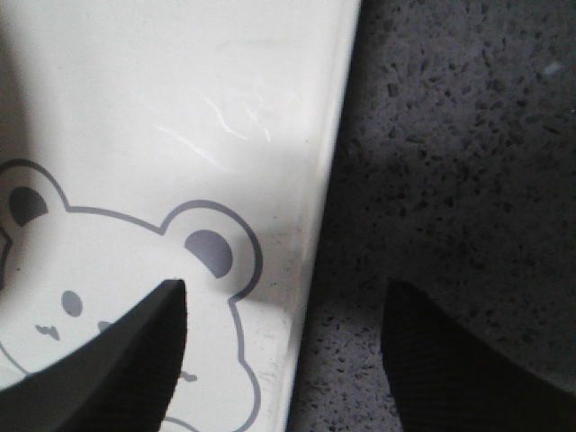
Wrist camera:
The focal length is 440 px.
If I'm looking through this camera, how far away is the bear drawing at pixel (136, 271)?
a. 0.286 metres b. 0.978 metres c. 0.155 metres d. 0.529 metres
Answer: c
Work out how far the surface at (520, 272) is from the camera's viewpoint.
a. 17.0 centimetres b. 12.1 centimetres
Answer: b
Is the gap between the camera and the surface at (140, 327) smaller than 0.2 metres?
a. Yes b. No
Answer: a
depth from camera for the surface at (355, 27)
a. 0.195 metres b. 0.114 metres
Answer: b
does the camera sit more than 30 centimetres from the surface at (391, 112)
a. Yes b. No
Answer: b
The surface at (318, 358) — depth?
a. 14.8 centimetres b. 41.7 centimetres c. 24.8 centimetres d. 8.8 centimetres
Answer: a
